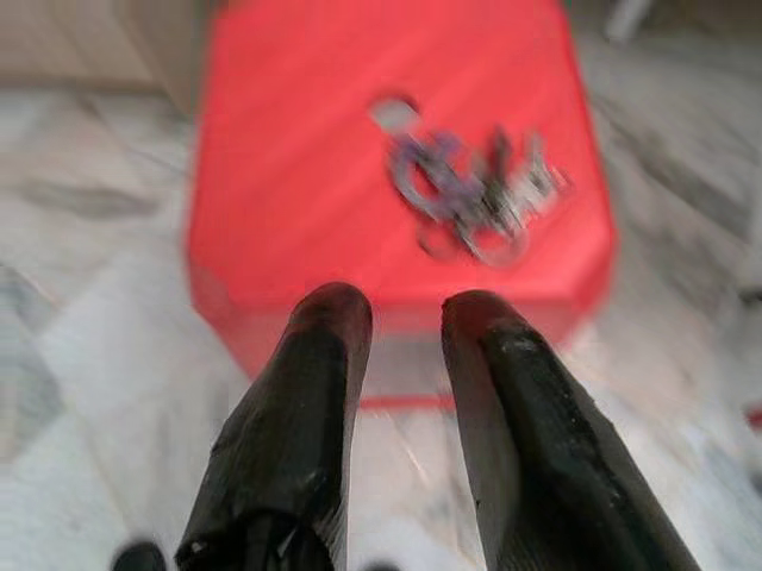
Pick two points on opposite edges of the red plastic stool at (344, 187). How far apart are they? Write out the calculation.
True size ≈ 25.1 cm
Opposite edges: (194, 187), (606, 187)
Apparent size = 606 − 194 = 412 px
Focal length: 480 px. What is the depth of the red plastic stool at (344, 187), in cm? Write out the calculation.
Distance from the camera = focal length × true size ÷ apparent size = 480 × 25.1 ÷ 412 = 29.2 cm
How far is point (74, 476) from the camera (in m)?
0.654
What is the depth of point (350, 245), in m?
0.276
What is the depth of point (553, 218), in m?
0.279
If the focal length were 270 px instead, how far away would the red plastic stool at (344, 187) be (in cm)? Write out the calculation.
Distance from the camera = focal length × true size ÷ apparent size = 270 × 25.1 ÷ 412 = 16.4 cm
